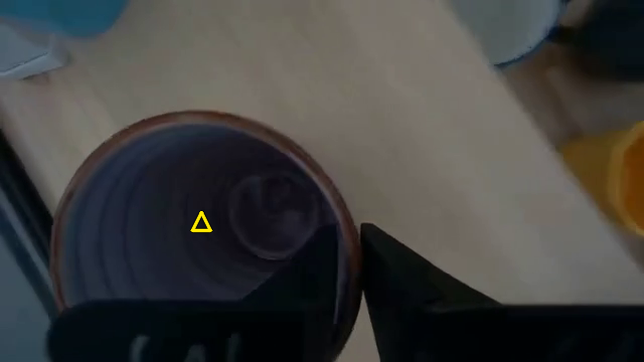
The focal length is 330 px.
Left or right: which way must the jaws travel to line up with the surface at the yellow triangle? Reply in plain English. Left, no doubt.
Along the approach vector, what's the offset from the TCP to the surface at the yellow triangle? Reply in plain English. About 1.4 in, forward only.
